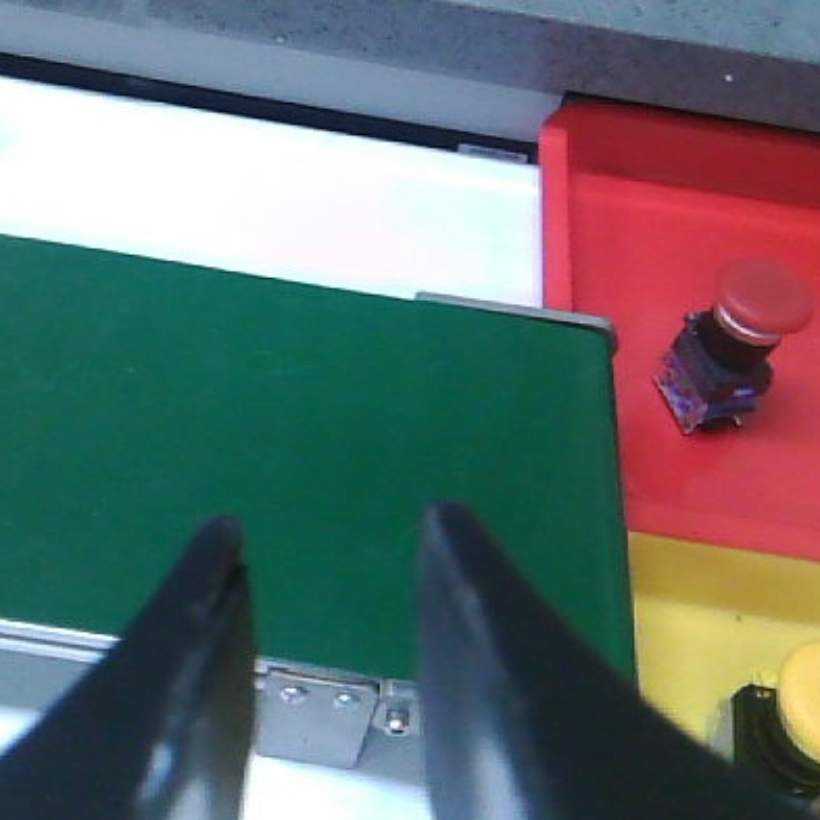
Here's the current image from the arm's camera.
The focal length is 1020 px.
Query: To push the red-capped button @ x=762, y=299 off the nearer of the photo's left and right edges, which side of it do I poke, right or left?
Result: Left.
Query: Sliding the red-capped button @ x=762, y=299 straight sideways out of the frame, which way is the shorter trip, left or right?
Result: Right.
